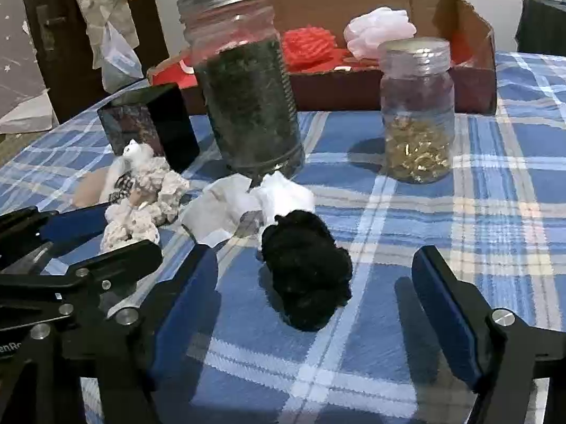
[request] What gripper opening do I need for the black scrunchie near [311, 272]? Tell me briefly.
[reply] Approximately 3.0 cm.
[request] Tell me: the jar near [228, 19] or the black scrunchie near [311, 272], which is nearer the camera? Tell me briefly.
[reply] That would be the black scrunchie.
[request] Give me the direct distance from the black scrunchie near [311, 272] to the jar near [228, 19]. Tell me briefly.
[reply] Around 13.4 cm.
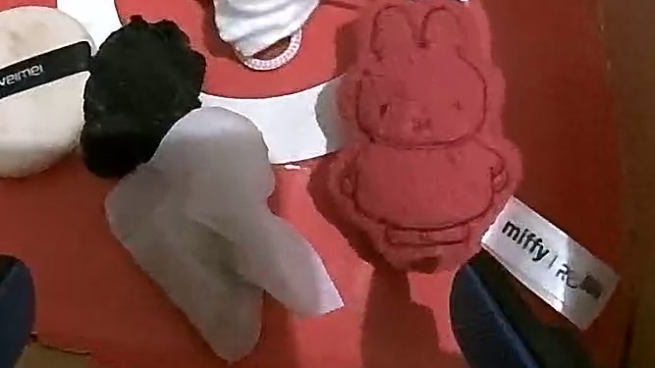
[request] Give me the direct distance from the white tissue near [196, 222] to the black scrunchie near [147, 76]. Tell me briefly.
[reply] Around 3.8 cm.
